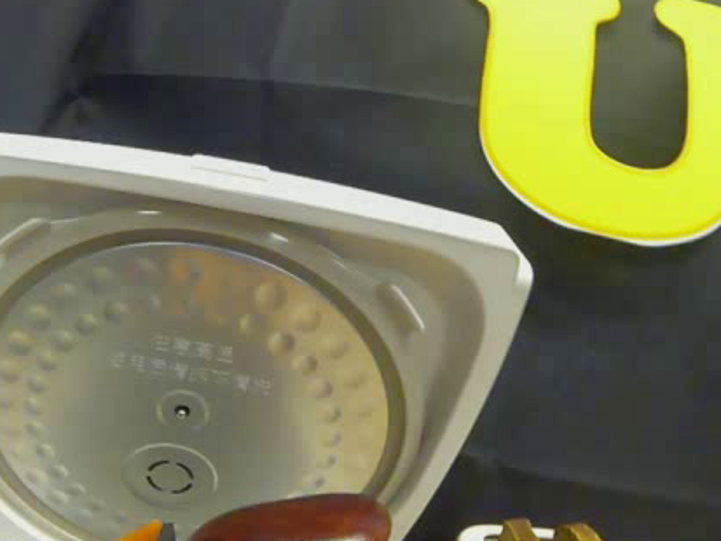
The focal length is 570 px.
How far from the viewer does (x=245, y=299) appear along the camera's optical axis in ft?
0.607

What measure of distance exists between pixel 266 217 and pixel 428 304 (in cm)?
6.8

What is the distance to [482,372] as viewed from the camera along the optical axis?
0.665 ft

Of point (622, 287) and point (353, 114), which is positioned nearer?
point (622, 287)

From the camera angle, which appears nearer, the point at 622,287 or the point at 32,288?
the point at 32,288

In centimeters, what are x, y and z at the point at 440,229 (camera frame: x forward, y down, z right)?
(18.5, -1.5, 2.7)

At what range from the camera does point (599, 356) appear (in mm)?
511

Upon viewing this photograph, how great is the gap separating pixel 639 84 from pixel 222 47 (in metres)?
0.489

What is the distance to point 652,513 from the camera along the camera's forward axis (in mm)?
479

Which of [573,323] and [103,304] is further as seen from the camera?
[573,323]

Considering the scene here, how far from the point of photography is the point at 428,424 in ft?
0.699

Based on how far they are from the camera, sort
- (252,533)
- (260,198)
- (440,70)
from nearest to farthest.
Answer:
1. (252,533)
2. (260,198)
3. (440,70)

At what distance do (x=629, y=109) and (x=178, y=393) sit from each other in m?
0.524

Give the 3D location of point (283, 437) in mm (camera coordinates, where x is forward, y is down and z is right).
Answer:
(211, 74, -28)

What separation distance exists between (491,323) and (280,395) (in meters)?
0.083

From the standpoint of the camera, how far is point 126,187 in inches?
6.23

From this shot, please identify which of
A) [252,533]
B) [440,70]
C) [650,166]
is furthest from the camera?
[440,70]

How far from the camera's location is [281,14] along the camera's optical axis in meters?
0.627

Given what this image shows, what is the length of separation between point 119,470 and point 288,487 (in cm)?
7.2

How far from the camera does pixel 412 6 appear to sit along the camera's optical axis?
580 mm

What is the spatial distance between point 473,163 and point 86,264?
0.451 m

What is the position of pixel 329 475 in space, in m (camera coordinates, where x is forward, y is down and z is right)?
(0.218, 0.095, -0.009)

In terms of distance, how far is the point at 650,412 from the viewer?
0.492 metres
